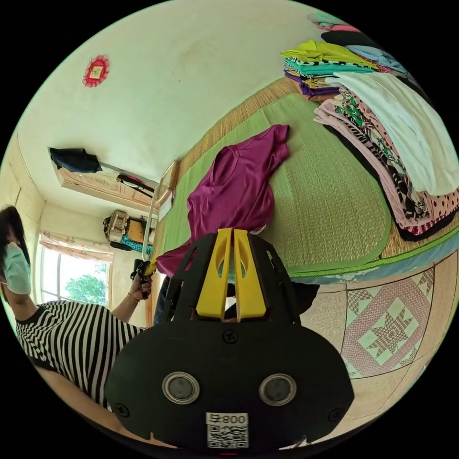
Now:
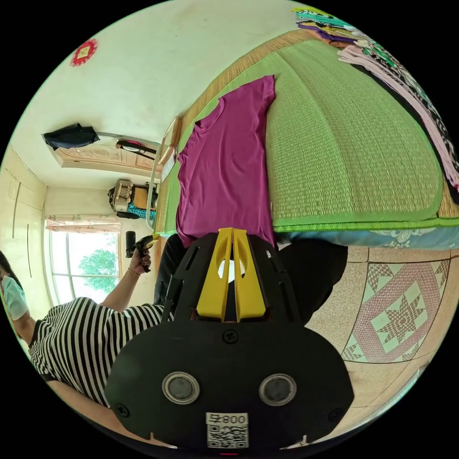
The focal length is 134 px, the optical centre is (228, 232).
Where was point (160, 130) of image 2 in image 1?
[159, 170]
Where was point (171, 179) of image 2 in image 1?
[168, 220]
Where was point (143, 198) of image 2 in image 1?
[137, 231]
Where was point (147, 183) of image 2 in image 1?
[142, 217]
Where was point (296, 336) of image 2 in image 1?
on the gripper
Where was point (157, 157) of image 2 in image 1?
[154, 195]
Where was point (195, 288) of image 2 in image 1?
on the gripper
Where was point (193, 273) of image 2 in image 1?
on the gripper
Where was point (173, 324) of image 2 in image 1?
on the gripper
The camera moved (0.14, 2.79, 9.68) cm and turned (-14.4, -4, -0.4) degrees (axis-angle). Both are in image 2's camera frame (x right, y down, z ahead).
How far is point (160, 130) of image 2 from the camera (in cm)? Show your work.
Same point in image 1: (159, 170)
Lens distortion: too large to triangulate
Estimated depth ≈ 86.1 cm
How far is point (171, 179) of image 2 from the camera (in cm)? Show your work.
Same point in image 1: (168, 220)
Lens distortion: too large to triangulate
Estimated depth ≈ 74.2 cm
